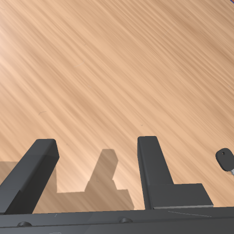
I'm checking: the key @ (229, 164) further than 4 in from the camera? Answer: Yep.
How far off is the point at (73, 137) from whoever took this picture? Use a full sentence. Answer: The point at (73, 137) appears at a camera distance of 178 mm.
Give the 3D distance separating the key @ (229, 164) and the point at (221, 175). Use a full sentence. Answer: From the key @ (229, 164) to the point at (221, 175) it is 18 mm.
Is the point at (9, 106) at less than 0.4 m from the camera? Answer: Yep.
